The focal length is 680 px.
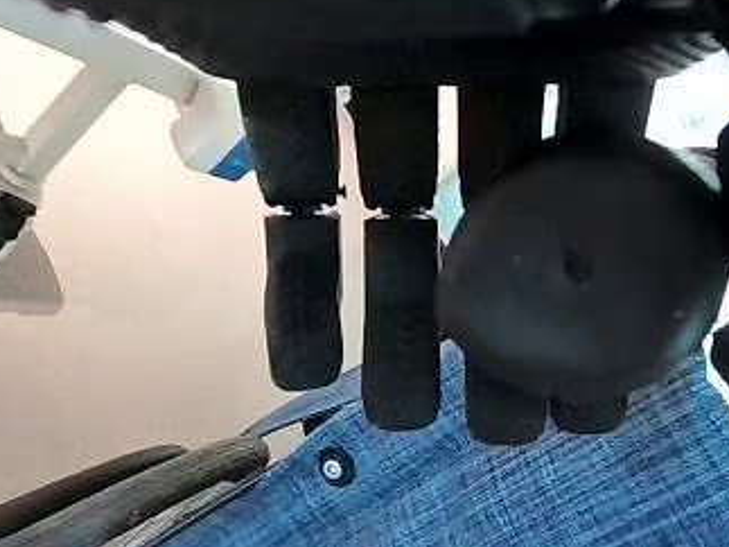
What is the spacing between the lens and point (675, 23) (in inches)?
2.66

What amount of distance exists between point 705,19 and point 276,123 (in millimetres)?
66

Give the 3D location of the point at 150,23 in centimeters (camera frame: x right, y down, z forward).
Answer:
(-1.9, -2.2, 6.6)

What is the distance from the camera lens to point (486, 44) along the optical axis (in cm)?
7.8

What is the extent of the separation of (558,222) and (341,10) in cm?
3.4

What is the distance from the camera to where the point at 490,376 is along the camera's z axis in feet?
0.292

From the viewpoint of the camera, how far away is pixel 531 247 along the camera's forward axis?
0.080 m

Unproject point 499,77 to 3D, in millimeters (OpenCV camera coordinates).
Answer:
(18, -25, 87)

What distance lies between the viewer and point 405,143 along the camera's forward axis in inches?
4.29

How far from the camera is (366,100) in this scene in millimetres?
103

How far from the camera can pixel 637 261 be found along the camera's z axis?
0.242 feet

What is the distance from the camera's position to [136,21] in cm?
6.6

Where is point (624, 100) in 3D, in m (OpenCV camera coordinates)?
(0.035, -0.023, 0.089)

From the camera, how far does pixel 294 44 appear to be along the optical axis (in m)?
0.072
